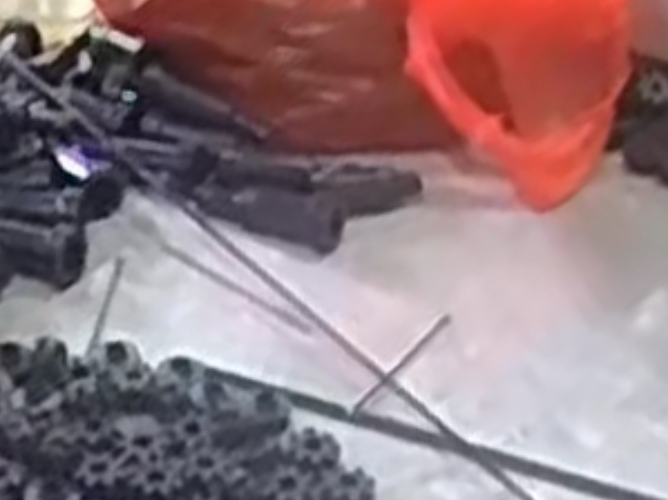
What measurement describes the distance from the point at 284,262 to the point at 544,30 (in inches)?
6.69

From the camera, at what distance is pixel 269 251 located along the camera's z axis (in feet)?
2.407

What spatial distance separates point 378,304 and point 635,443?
0.117 metres

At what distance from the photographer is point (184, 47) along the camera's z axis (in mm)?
791

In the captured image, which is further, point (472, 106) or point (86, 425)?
point (472, 106)

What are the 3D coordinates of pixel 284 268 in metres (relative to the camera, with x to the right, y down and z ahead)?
(-0.021, 0.008, 0.722)

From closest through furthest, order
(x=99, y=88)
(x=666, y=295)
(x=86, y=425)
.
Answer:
(x=86, y=425) → (x=666, y=295) → (x=99, y=88)

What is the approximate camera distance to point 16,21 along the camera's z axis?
85.3 cm

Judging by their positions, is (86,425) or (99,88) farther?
(99,88)

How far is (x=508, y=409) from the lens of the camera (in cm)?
65.5

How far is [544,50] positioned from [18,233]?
260 mm

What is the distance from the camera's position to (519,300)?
71.4cm

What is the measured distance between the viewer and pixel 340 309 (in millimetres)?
687

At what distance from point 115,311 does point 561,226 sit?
212 millimetres

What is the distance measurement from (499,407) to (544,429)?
1.9cm

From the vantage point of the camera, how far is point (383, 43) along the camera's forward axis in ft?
2.635

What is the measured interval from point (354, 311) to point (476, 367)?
5.4cm

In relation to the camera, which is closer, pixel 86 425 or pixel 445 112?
pixel 86 425

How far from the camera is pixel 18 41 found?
2.816 ft

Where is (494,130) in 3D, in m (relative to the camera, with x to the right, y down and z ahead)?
(0.071, -0.053, 0.768)

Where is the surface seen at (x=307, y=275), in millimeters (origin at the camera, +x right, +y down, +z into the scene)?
(-11, 11, 716)

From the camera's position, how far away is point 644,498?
2.023ft

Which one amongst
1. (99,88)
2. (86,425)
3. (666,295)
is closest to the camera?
(86,425)
